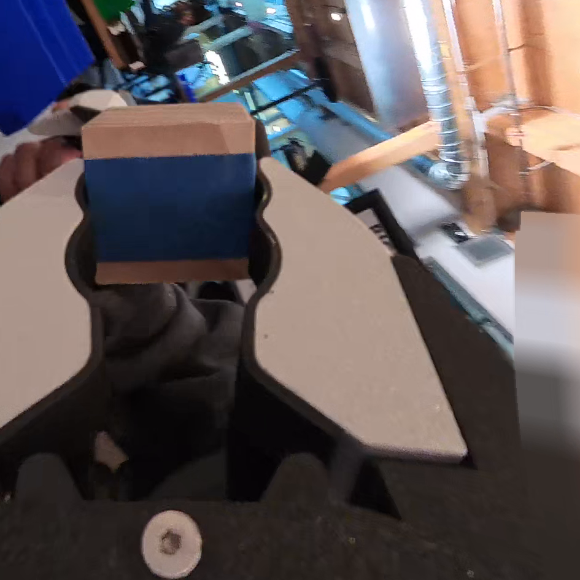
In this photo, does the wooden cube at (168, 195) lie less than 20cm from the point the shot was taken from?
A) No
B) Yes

B)

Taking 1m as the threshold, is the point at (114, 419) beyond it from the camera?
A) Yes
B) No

B)

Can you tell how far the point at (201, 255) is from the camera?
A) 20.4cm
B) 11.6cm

B)

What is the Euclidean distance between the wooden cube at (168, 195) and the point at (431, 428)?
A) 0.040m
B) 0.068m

B)

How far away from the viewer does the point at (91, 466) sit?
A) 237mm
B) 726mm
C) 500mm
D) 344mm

C)

